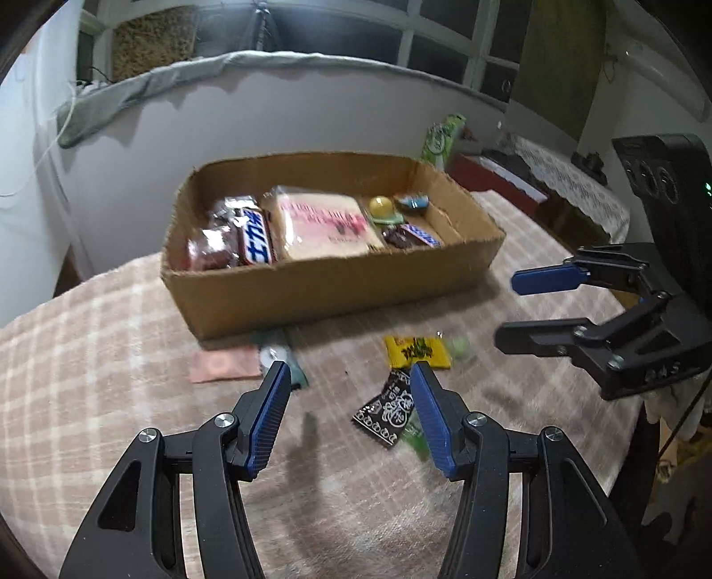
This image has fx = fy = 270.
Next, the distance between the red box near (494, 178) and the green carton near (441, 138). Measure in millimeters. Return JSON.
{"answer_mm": 220}

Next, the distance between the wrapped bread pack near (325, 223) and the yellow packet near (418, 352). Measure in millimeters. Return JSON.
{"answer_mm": 117}

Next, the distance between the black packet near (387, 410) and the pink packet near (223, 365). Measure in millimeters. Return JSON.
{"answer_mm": 107}

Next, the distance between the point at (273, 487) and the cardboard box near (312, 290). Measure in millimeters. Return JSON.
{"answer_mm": 118}

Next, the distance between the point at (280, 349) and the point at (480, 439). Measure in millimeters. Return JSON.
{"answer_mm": 135}

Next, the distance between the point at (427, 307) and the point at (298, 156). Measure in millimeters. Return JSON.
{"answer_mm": 199}

